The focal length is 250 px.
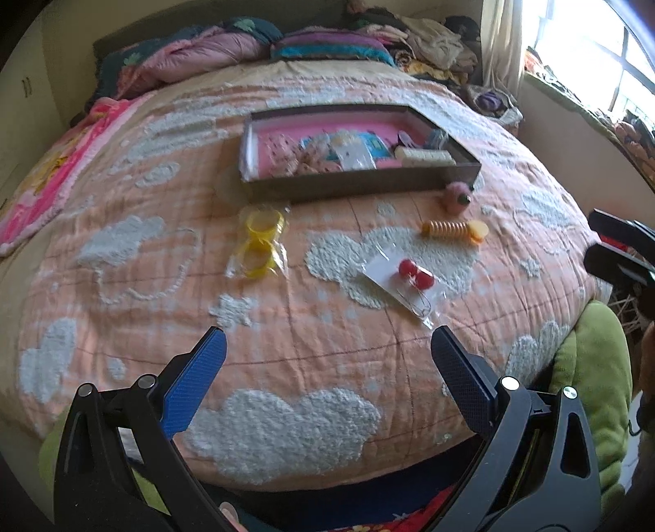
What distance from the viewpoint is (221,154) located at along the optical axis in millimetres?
334

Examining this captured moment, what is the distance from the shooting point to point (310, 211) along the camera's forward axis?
0.26m

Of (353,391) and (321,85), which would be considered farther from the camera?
(321,85)

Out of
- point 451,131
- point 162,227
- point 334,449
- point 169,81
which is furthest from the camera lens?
point 169,81

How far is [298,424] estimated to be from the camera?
153 mm

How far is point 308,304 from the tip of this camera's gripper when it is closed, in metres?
0.07

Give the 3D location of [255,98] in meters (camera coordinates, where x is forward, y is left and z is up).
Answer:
(0.501, 0.173, 0.394)

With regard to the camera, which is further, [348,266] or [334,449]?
[348,266]

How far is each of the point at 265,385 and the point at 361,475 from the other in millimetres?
130

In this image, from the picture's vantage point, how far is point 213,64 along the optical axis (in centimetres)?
87.6

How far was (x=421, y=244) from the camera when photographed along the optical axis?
0.24 metres

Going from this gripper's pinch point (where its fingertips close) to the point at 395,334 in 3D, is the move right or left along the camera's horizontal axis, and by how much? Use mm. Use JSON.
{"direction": "right", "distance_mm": 54}

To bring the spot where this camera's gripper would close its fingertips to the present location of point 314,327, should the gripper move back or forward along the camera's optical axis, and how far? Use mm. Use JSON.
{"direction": "forward", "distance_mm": 60}

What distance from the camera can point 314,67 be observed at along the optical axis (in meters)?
0.80

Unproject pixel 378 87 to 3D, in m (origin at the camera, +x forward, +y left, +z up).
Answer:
(0.605, -0.153, 0.509)

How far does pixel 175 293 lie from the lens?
0.641ft

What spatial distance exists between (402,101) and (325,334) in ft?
1.99

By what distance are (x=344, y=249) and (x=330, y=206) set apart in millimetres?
57

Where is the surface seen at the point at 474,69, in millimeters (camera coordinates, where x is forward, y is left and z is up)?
(1205, -1082, 1400)

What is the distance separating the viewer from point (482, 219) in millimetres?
271

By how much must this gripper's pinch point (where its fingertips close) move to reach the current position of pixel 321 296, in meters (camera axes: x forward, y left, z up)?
(0.075, 0.004, 0.005)

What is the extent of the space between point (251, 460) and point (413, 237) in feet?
0.83

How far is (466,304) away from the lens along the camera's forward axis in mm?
204

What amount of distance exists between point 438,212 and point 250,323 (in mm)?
233

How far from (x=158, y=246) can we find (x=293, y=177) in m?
0.16

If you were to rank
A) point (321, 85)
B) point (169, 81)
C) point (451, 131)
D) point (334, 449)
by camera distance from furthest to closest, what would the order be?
point (169, 81) > point (321, 85) > point (451, 131) > point (334, 449)
